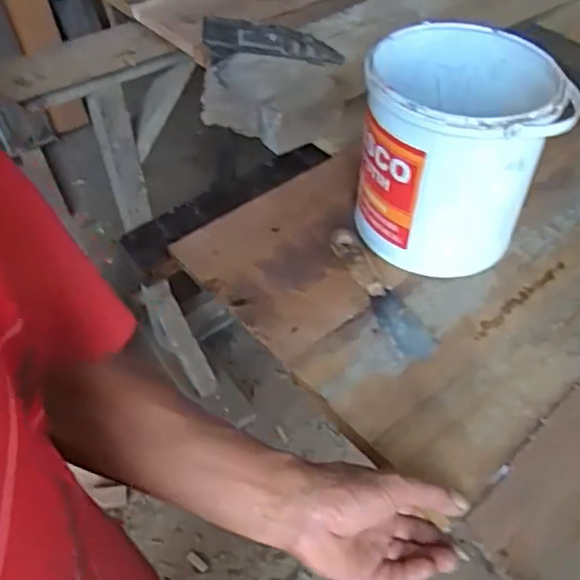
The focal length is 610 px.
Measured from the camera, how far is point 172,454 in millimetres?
444

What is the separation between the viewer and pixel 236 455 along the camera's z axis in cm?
45.2

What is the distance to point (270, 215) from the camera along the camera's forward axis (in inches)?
27.62

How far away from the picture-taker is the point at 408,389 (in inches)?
21.12

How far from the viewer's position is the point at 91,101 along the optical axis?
3.629ft

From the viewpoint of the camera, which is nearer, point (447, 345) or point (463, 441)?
point (463, 441)

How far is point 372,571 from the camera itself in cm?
47.7

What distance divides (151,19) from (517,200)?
694mm

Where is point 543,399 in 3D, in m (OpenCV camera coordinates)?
(0.224, 0.096, 0.537)

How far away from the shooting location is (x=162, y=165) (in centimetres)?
159.8

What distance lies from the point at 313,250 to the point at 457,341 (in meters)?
0.183

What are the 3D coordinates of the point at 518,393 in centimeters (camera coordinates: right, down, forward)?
(20.2, 9.1, 53.9)

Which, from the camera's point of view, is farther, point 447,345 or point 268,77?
point 268,77

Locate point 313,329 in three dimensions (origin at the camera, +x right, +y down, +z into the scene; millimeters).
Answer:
(23, 37, 587)

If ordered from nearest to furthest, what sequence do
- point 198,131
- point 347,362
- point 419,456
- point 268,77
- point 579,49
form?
point 419,456 → point 347,362 → point 268,77 → point 579,49 → point 198,131

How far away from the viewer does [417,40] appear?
60.0 centimetres

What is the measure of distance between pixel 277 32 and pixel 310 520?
554mm

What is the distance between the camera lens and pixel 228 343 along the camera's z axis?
1738 millimetres

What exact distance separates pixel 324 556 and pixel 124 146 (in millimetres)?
901

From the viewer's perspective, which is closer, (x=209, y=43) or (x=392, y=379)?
(x=392, y=379)

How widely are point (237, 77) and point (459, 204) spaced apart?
31.6cm

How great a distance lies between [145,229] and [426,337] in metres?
0.386

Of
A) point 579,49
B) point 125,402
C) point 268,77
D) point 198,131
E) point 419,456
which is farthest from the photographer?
point 198,131
